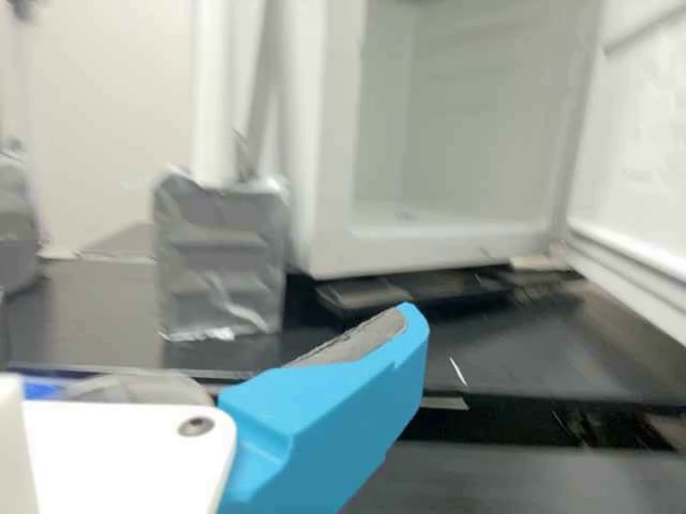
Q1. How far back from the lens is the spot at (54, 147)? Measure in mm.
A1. 1130 millimetres

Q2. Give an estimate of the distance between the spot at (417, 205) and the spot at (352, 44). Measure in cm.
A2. 33.1 centimetres

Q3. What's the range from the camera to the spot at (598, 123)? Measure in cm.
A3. 45.3 centimetres

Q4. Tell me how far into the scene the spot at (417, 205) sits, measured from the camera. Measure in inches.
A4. 25.7 inches

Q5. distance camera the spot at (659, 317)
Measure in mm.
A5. 323 millimetres

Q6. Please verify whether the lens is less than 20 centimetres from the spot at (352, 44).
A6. no

